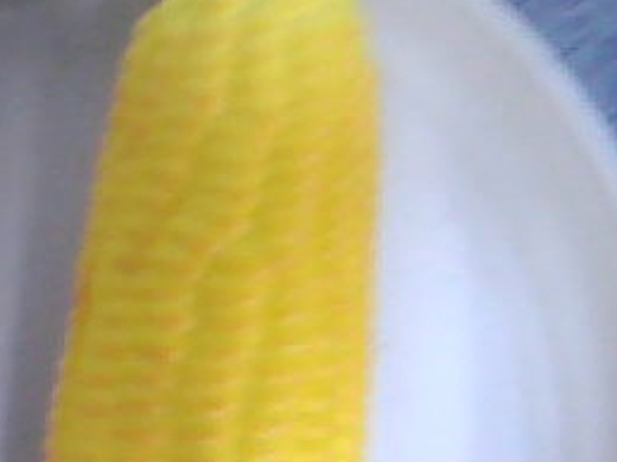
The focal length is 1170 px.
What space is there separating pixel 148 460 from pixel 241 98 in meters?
0.052

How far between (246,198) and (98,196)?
23 millimetres

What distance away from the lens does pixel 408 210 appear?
0.681ft

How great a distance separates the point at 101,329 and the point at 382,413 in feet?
0.200

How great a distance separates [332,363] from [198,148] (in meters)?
0.036

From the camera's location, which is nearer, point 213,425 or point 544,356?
point 213,425

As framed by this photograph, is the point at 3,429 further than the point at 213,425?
Yes

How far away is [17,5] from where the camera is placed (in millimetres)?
196

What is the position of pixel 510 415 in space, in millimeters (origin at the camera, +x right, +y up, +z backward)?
(36, -33, -205)

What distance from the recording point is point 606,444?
20.1 centimetres

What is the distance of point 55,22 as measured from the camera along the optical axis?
198 millimetres

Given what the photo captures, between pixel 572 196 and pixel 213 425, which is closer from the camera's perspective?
pixel 213 425

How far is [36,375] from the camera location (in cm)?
19.7

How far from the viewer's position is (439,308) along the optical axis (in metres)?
0.207

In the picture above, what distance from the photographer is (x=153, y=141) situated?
0.168 metres

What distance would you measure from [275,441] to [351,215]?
0.036m

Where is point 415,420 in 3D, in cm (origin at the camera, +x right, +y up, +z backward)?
(1.9, -3.4, -20.6)

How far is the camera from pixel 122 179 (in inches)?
6.66

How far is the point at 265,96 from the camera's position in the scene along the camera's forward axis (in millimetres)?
168

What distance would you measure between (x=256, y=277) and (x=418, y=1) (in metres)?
0.062

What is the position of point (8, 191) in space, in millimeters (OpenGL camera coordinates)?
(-50, 6, -199)
